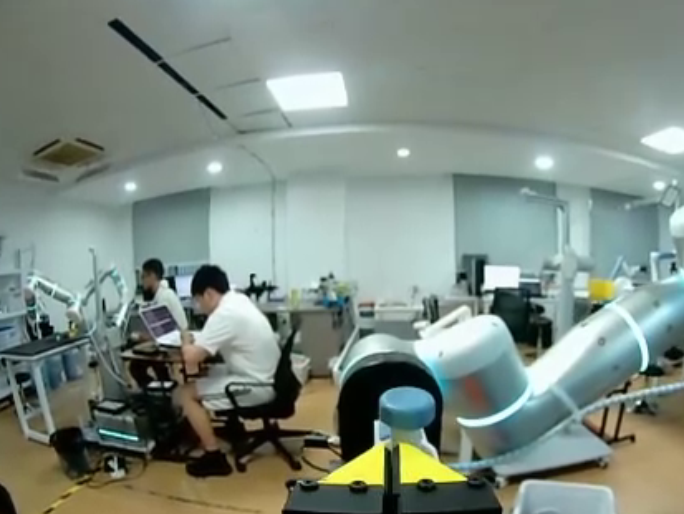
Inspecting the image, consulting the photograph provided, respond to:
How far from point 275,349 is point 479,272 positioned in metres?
3.52

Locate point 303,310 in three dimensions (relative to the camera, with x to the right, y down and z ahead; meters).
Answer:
(-0.395, 0.546, 3.581)

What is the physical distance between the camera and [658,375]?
196.8cm

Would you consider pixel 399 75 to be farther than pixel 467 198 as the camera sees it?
No

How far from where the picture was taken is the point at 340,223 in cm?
478.9

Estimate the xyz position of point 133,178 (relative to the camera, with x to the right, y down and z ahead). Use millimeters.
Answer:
(-2827, -1166, 4089)

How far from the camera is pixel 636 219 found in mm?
4610

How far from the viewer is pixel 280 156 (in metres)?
4.12

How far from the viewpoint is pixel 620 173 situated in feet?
12.33

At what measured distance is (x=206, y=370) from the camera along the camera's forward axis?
6.841 feet

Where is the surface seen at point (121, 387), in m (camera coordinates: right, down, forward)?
(-1.691, 0.870, 2.132)

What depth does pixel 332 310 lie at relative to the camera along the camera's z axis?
3564 mm

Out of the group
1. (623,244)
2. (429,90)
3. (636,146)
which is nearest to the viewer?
(429,90)

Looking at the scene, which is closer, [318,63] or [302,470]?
[302,470]

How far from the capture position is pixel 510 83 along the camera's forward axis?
7.864 ft

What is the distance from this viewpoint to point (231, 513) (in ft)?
4.47

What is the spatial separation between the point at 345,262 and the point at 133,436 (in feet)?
11.46

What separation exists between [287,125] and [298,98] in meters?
0.72

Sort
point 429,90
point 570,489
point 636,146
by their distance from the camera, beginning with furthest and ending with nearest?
point 636,146
point 429,90
point 570,489

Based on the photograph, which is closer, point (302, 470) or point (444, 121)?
point (302, 470)

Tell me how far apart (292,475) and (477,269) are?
380.9 centimetres

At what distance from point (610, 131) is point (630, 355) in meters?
3.83

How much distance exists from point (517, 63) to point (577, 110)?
40.09 inches
